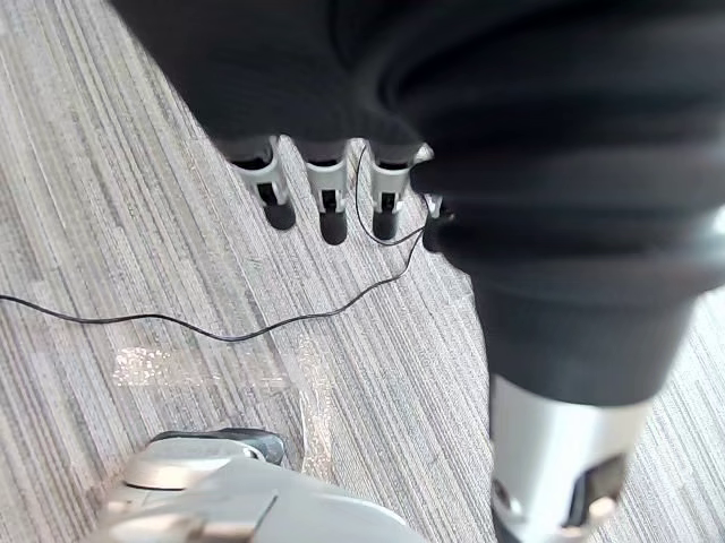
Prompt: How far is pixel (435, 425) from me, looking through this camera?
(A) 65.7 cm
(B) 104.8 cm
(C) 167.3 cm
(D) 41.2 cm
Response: A

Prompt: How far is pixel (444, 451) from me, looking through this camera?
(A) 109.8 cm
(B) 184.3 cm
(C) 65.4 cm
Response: C

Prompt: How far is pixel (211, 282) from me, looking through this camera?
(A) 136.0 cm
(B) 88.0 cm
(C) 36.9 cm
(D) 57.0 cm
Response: D

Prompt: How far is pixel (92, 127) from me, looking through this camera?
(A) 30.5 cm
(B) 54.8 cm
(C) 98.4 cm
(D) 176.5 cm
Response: B

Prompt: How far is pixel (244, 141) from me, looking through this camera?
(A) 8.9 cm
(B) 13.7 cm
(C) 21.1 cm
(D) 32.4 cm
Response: A

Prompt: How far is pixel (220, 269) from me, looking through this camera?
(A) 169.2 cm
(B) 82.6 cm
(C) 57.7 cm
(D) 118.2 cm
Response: C

